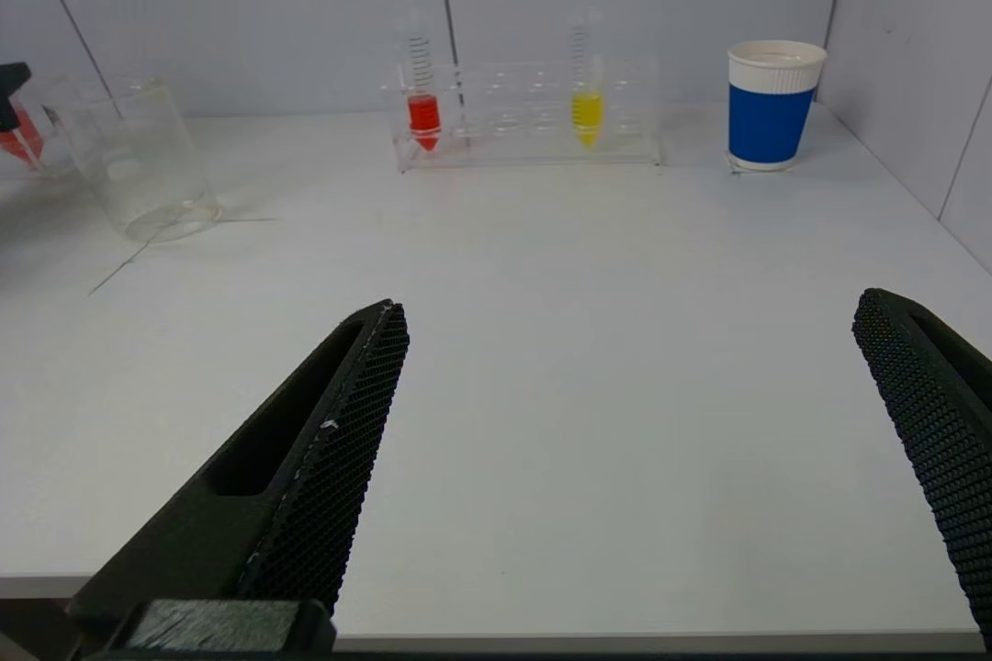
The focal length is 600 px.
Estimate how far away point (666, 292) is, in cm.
38.2
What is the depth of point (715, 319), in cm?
35.8
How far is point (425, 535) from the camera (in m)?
0.25
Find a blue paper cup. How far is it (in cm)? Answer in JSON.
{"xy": [774, 67], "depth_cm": 45.6}
